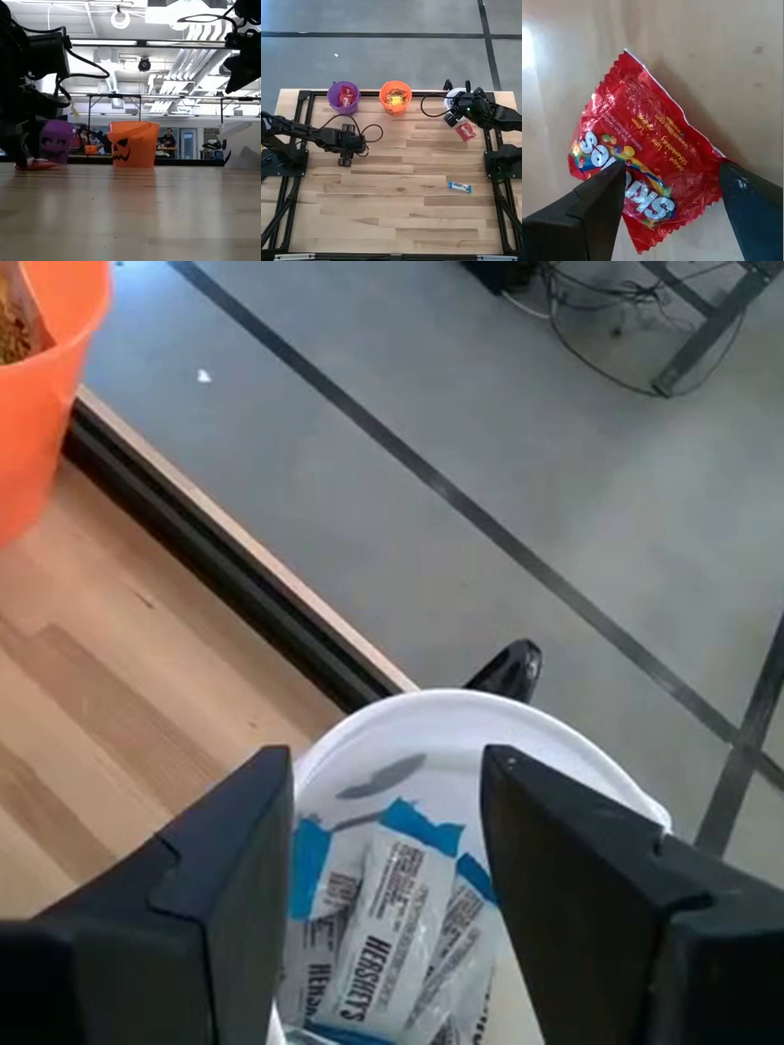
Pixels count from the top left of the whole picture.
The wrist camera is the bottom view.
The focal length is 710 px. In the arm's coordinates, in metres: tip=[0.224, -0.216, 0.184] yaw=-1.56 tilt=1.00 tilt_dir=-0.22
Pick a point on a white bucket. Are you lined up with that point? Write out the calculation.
White bucket: pixel (578, 751)
Where the gripper would land if it went straight down: (186, 986)
Offset right in the image ≈ 0.106 m
Offset up in the image ≈ 0.061 m
Image right, in the arm's axes = (cos(yaw), sin(yaw)) = (cos(-1.56), sin(-1.56)) = (0.011, -1.000)
Image up, in the arm's axes = (-sin(yaw), cos(yaw)) = (1.000, 0.011)
Move = offset right × image right + offset up × image up = 0.106 × (0.011, -1.000) + 0.061 × (1.000, 0.011) = (0.062, -0.105) m
New position = tip + move = (0.224, -0.216) + (0.062, -0.105) = (0.286, -0.321) m
Distance to move = √(0.062² + (-0.105)²) = 0.122 m
Lined up (within 0.02 m)? 0.122 ≥ 0.02, so no
